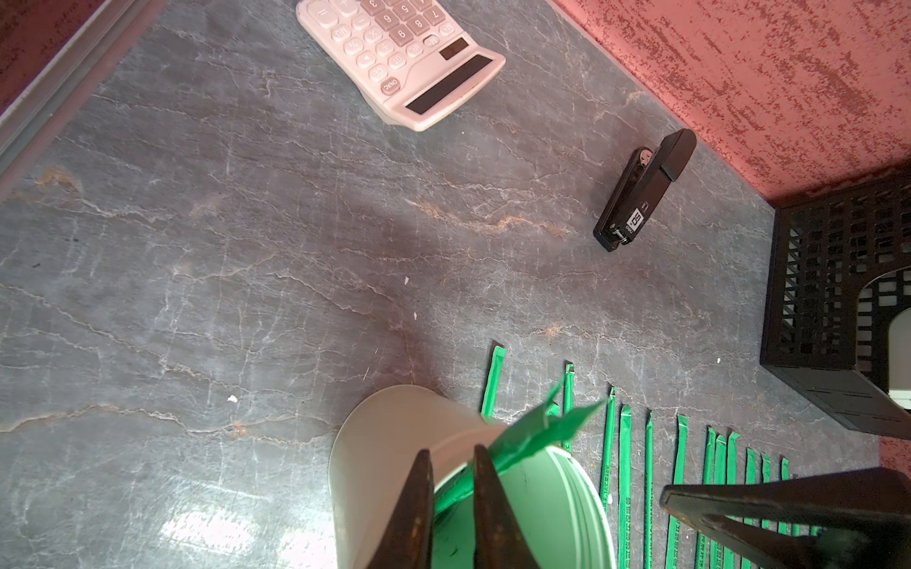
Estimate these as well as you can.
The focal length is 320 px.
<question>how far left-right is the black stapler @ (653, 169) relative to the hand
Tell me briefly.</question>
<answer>The side-to-side move that centers the gripper on the black stapler @ (653, 169) is 0.222m right.</answer>
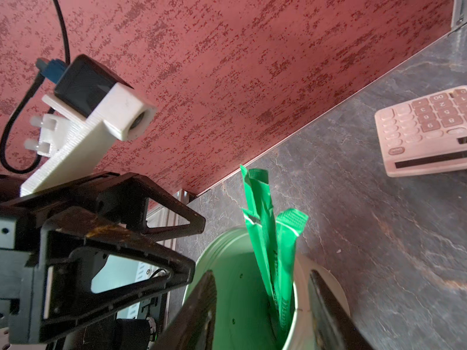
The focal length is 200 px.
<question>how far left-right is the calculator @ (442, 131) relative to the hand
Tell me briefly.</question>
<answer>The side-to-side move that centers the gripper on the calculator @ (442, 131) is 0.225m right.</answer>
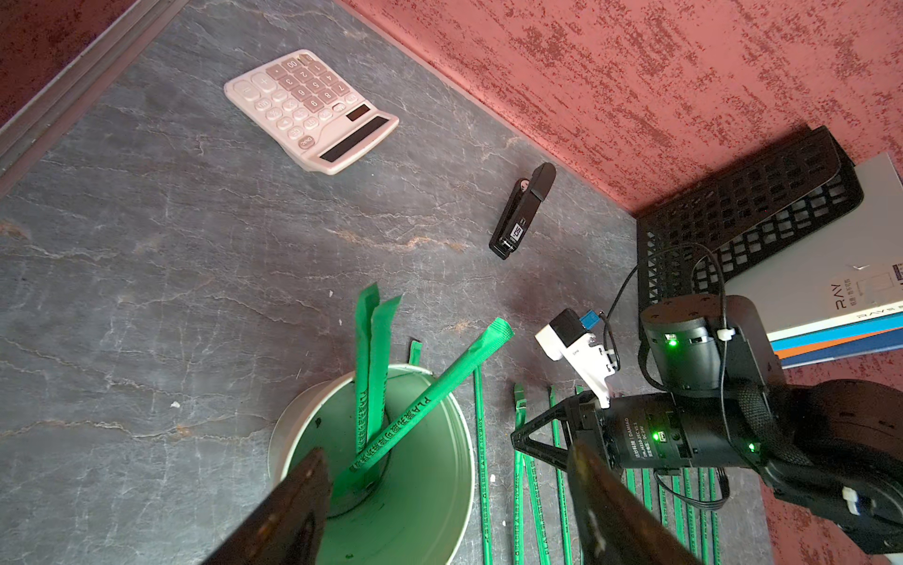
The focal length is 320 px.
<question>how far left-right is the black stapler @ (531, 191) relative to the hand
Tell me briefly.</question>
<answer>The side-to-side move that centers the gripper on the black stapler @ (531, 191) is 0.119m right.</answer>
